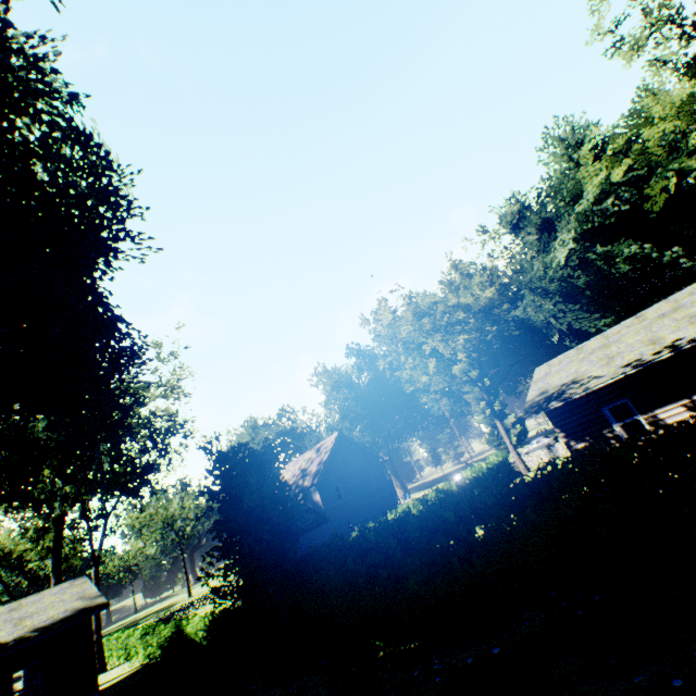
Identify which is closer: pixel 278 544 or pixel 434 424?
pixel 278 544

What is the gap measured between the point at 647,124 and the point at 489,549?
30947 mm

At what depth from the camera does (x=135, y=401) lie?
63.4ft

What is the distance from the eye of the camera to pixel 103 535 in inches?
1199

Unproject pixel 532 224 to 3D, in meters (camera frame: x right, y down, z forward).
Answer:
(29.13, -19.51, 55.00)

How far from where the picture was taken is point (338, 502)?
35.2m

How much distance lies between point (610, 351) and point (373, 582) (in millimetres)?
14068

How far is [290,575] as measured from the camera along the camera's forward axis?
1329 centimetres

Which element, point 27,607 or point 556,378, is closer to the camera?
point 556,378

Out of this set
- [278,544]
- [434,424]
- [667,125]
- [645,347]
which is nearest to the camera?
[278,544]

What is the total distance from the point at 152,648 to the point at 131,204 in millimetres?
29943

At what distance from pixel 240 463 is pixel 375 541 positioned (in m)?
6.30

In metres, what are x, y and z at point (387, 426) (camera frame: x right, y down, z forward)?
(8.48, 16.85, 74.38)

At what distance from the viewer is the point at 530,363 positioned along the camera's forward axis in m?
75.4

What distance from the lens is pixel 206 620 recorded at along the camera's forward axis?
18844mm

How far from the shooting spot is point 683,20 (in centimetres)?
1995

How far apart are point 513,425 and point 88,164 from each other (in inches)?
2351

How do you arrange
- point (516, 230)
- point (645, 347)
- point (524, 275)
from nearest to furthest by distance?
point (645, 347)
point (524, 275)
point (516, 230)

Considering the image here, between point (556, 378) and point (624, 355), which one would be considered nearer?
point (624, 355)

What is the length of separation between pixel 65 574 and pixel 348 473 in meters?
32.5

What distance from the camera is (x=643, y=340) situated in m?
14.5

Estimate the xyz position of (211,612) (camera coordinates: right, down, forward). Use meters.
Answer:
(-7.80, 15.14, 19.89)

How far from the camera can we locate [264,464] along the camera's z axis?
13.9 meters
